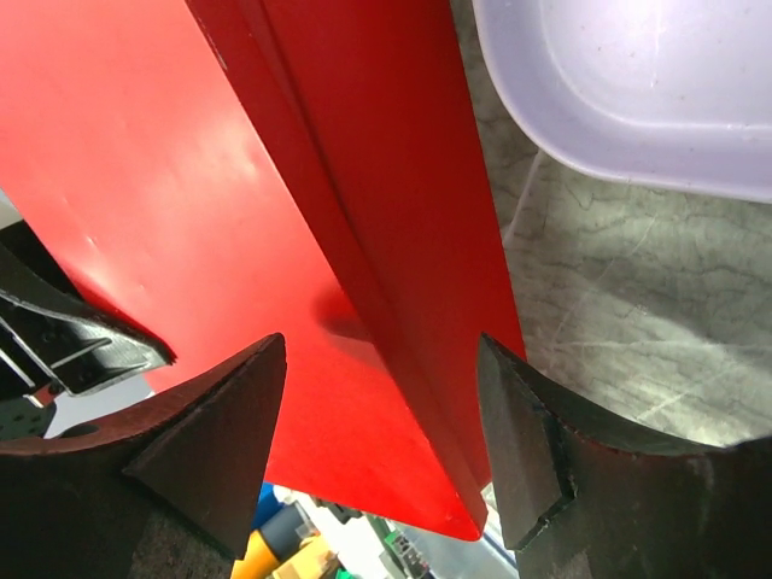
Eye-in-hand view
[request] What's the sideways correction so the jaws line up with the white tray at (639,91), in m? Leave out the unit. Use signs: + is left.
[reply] -0.059
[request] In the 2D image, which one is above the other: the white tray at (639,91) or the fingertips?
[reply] the white tray at (639,91)
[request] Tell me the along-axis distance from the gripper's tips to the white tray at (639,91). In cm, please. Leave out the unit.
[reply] 1.8
